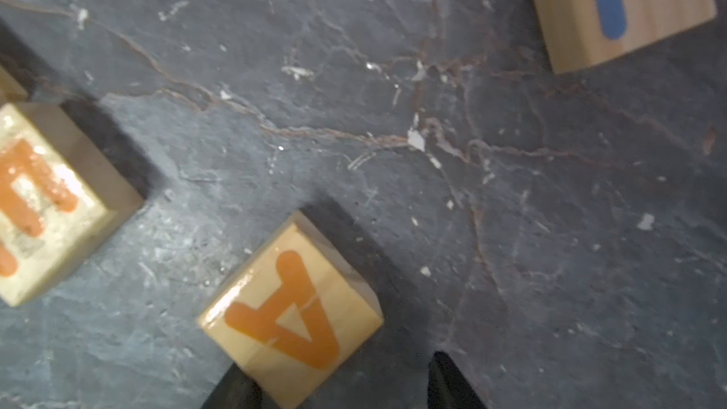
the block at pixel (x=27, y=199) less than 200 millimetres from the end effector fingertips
yep

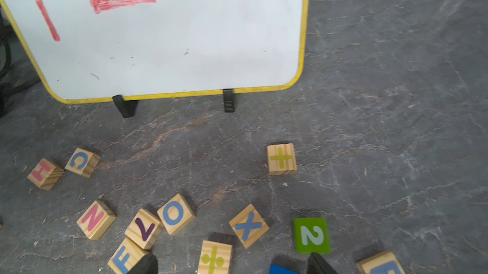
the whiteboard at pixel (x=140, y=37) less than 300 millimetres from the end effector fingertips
yep

